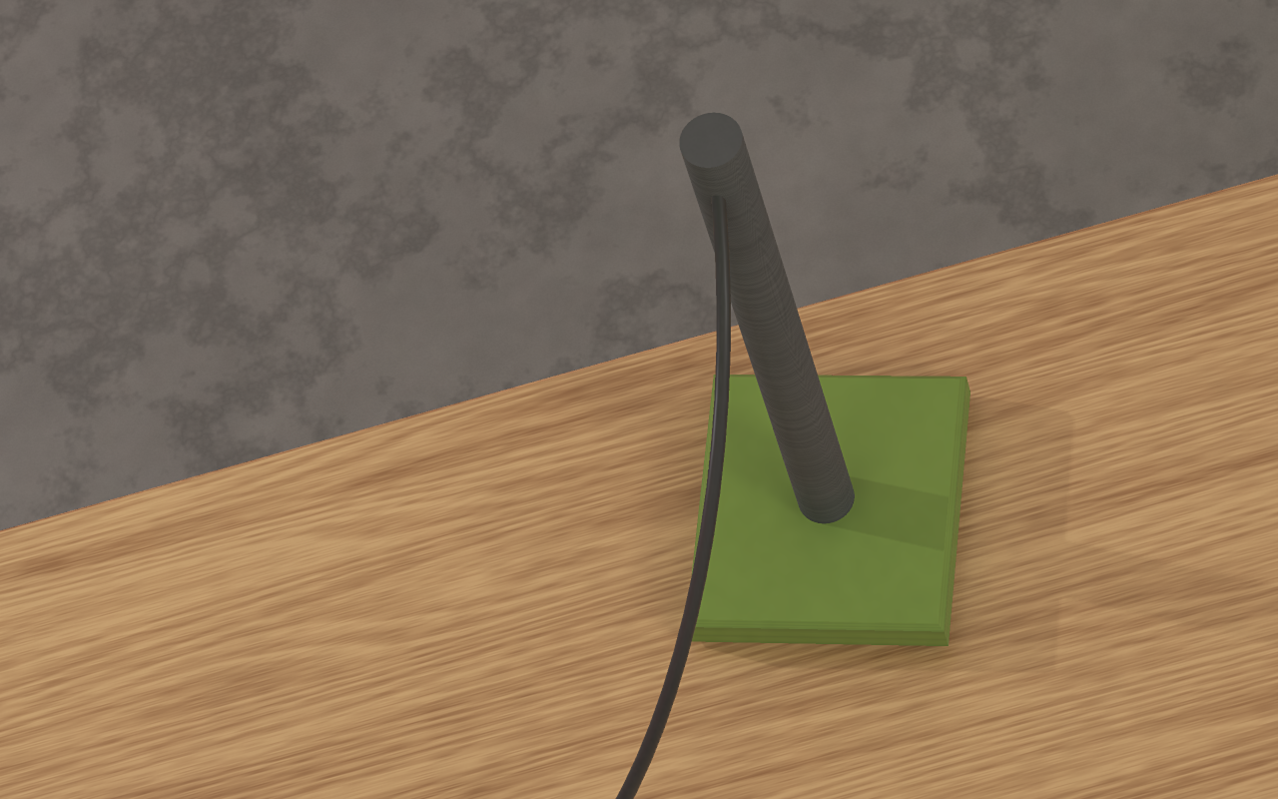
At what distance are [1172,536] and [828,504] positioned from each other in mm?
114

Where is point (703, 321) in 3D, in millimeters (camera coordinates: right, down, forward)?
(32, -39, 2850)

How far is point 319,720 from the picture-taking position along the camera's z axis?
1.900 metres

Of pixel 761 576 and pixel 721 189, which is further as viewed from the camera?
pixel 761 576

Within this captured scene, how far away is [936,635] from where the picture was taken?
1.864 m

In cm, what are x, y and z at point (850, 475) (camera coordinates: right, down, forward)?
(7.0, 2.5, 189.1)

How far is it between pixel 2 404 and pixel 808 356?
1162 millimetres

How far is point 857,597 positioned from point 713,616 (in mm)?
48

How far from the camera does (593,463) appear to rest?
1928 millimetres

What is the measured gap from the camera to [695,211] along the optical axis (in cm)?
288.1

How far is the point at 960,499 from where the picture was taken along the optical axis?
189.4 cm

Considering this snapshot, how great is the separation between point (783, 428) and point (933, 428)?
8.3cm

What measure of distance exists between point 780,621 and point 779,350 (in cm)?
12.5

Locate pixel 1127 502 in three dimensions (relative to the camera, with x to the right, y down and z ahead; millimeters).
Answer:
(161, 34, 1885)

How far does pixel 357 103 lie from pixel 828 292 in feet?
0.912

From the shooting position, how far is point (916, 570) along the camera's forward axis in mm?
1870

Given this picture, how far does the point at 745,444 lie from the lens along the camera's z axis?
1904 millimetres

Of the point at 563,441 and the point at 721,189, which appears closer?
the point at 721,189

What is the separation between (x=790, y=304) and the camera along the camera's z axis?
1768 mm

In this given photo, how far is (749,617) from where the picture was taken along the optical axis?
187.3cm

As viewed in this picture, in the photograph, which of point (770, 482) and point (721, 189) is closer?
point (721, 189)
